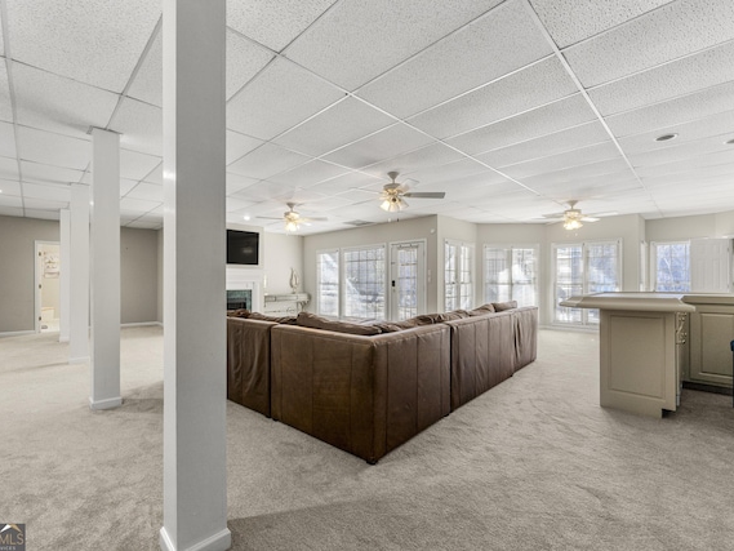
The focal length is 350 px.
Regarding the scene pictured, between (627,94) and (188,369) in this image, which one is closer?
(188,369)

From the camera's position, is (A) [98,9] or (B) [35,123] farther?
(B) [35,123]

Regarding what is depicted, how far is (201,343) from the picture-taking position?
4.86 feet

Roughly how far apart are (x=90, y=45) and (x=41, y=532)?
2.58m

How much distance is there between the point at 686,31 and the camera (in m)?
1.99

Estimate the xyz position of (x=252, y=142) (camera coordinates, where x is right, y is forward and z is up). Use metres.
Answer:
(-1.16, 3.47, 1.33)

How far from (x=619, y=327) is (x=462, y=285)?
5067 mm

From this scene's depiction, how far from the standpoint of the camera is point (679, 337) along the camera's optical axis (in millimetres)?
3292

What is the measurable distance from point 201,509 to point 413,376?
155 cm

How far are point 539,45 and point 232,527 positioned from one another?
3.09 m

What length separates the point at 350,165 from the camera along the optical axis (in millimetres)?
4226

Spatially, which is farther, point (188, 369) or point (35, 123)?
point (35, 123)

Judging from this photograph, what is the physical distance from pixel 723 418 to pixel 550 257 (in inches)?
233

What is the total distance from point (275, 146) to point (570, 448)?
3.64 meters

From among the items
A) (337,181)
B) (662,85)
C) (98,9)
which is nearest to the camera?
(98,9)

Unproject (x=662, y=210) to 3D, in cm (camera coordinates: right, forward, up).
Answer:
(590, 723, 129)

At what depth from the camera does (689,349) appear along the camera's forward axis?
3859mm

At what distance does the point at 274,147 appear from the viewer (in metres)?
3.62

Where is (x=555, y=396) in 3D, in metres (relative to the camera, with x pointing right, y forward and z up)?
(1.89, 3.60, -1.22)

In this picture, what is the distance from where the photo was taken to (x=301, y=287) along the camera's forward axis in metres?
10.4

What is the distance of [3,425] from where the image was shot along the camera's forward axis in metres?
2.75

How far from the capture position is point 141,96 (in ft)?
8.39

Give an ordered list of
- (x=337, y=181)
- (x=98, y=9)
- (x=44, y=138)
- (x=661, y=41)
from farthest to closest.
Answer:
(x=337, y=181) → (x=44, y=138) → (x=661, y=41) → (x=98, y=9)
